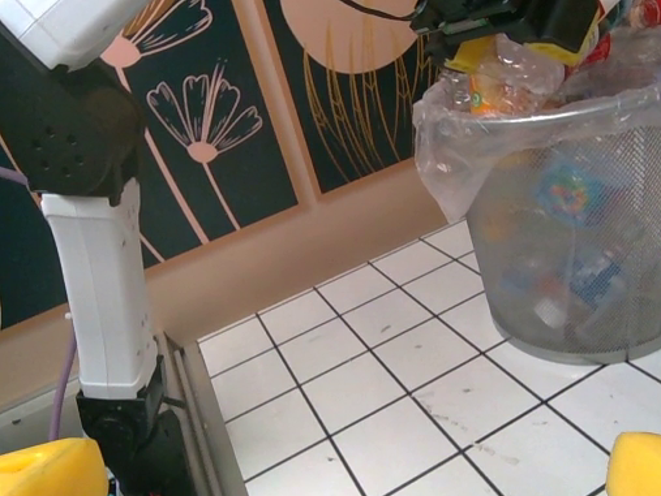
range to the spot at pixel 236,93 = 76.8 centimetres
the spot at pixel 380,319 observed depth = 70.1 centimetres
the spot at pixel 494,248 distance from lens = 51.4 centimetres
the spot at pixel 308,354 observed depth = 67.6 centimetres
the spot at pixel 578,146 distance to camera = 39.5 centimetres
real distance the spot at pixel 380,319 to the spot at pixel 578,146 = 37.4 centimetres
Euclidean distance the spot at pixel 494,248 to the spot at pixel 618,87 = 22.0 centimetres
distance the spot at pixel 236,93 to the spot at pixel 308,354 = 39.4 centimetres
